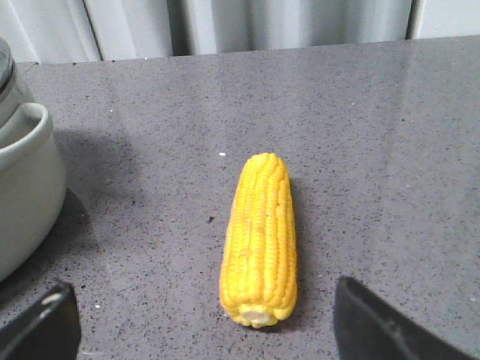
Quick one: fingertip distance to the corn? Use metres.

Approx. 0.16 meters.

